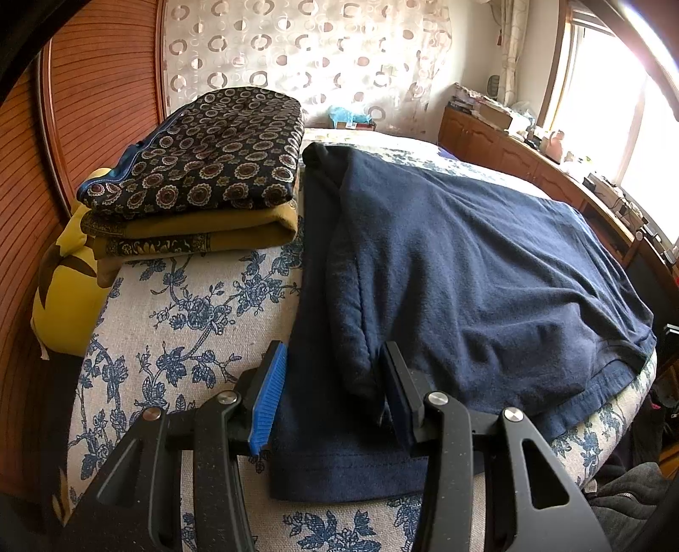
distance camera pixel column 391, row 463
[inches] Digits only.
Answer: 3.7
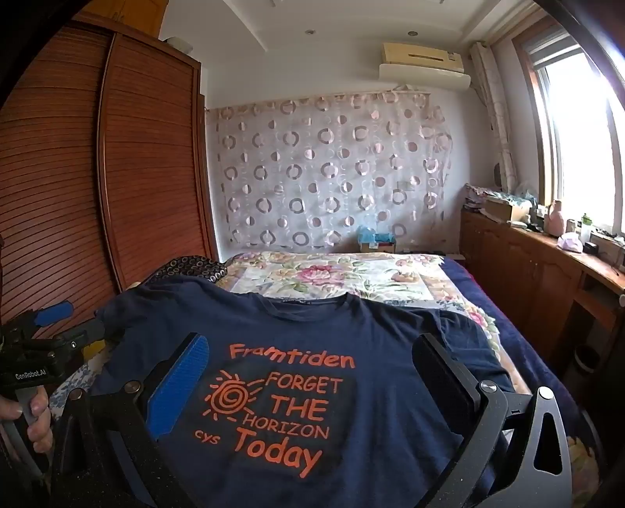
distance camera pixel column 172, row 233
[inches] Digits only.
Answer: 41.8
